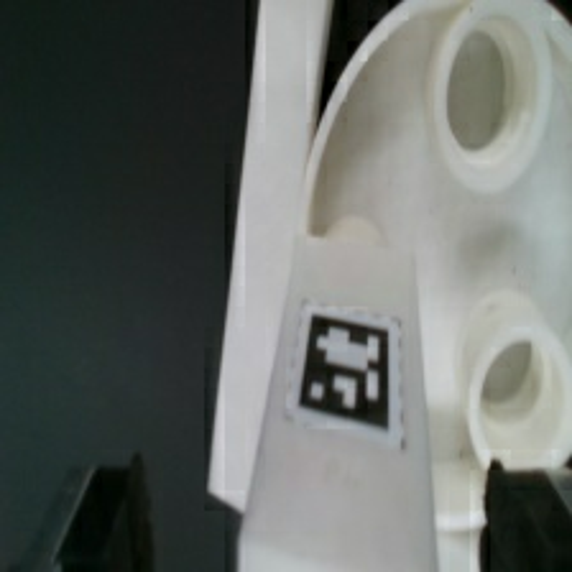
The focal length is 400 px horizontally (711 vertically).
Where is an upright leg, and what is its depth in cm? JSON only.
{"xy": [294, 282], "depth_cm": 11.8}
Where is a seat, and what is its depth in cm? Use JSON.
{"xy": [511, 231], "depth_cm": 14.7}
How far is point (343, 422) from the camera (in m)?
0.09
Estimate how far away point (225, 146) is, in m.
0.17
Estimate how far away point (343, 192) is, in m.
0.15
